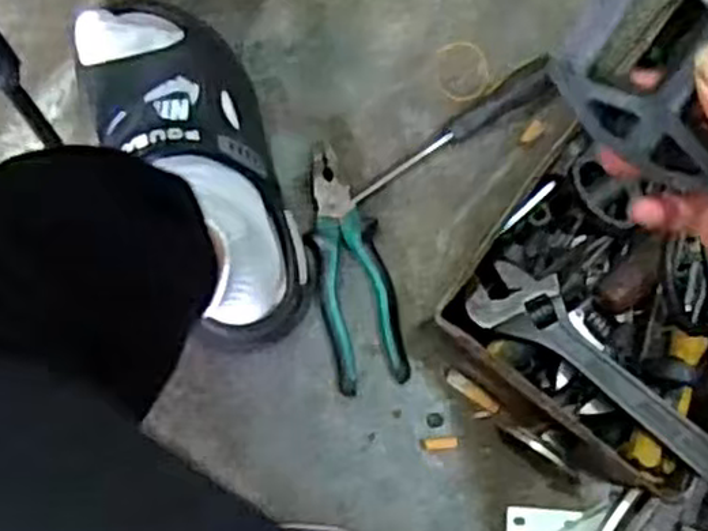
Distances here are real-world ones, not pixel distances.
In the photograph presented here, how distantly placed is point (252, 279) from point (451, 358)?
0.180m

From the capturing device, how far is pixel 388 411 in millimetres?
714

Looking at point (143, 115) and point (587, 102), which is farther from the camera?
point (143, 115)

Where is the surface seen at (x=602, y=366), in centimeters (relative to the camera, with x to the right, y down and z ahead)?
(17.0, 6.9, 62.8)

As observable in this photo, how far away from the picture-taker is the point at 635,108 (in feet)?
1.240

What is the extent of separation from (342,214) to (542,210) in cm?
15.3

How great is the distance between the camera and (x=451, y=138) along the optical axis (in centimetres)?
73.8

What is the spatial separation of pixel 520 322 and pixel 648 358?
0.094 metres

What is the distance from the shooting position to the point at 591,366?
0.626m

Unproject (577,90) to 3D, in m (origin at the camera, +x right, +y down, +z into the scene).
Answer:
(0.093, -0.072, 0.380)

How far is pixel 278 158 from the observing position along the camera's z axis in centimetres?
72.9

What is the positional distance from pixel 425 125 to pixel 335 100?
75 mm

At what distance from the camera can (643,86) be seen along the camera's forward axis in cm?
38.7

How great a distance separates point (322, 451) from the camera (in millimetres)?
704

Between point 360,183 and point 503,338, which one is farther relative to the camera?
point 360,183

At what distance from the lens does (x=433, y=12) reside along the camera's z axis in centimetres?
76.0

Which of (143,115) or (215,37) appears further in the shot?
(215,37)

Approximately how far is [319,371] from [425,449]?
102mm

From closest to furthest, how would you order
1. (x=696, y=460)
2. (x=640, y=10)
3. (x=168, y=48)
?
1. (x=640, y=10)
2. (x=696, y=460)
3. (x=168, y=48)

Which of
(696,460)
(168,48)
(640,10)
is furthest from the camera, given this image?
(168,48)

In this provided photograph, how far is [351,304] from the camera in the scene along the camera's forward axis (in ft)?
2.362

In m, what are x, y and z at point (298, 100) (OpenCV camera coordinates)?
(-0.044, -0.132, 0.741)

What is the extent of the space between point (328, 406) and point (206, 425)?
9.2 centimetres
